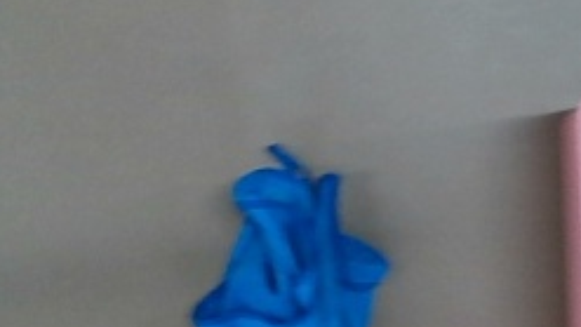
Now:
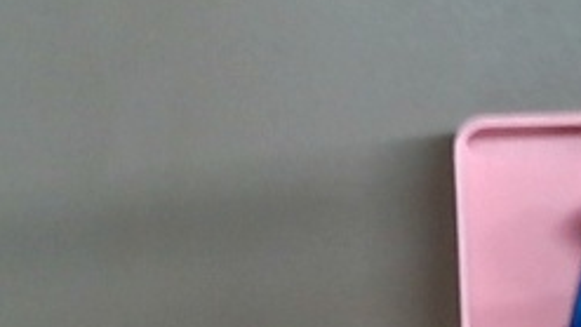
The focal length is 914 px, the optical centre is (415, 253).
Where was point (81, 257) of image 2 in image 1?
[220, 232]
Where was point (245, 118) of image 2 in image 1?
[372, 101]
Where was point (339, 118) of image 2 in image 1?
[457, 100]
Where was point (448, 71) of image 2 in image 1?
[556, 55]
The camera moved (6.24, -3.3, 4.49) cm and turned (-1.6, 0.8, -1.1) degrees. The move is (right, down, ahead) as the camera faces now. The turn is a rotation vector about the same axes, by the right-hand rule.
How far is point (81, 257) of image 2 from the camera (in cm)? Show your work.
In image 1: (220, 232)
Lens distortion: small
With the camera's turn undone = (220, 232) rotated by (1.6, -0.8, 1.1) degrees = (207, 202)
Parallax in x = 207 - 81 = 126 px
Pixels from centre = 207 - 415 = -208 px
Depth = (focal length · move right - pixels from centre · move ahead) / parallax = (914 · 6.24 - (-208) · 4.49) / 126 = (5703.36 - (-933.92)) / 126 = 6637.28 / 126 = 52.7 cm
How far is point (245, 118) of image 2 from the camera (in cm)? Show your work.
In image 1: (372, 101)
Lens distortion: small
With the camera's turn undone = (372, 101) rotated by (1.6, -0.8, 1.1) degrees = (362, 74)
Parallax in x = 362 - 245 = 117 px
Pixels from centre = 362 - 415 = -53 px
Depth = (focal length · move right - pixels from centre · move ahead) / parallax = (914 · 6.24 - (-53) · 4.49) / 117 = (5703.36 - (-237.97)) / 117 = 5941.33 / 117 = 50.8 cm
